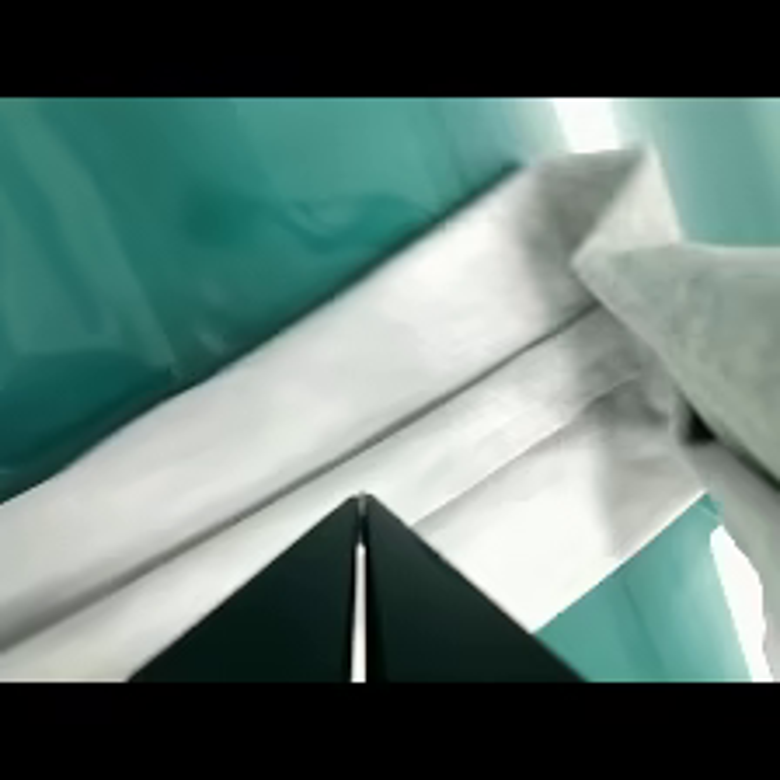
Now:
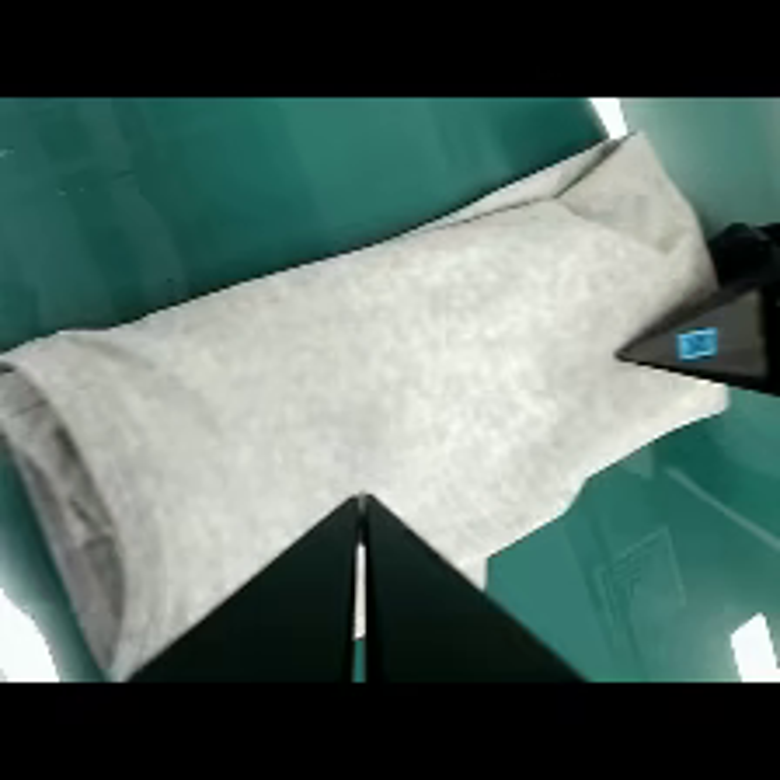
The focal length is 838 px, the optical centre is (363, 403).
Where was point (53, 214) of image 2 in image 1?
out of view
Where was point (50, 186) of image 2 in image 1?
out of view
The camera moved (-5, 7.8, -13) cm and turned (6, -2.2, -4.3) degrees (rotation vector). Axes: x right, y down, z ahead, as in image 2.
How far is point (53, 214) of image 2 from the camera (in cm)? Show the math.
In image 1: out of view, so can't triangulate
Estimated depth ≈ 29.8 cm
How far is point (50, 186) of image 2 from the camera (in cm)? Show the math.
In image 1: out of view, so can't triangulate
Estimated depth ≈ 29.7 cm
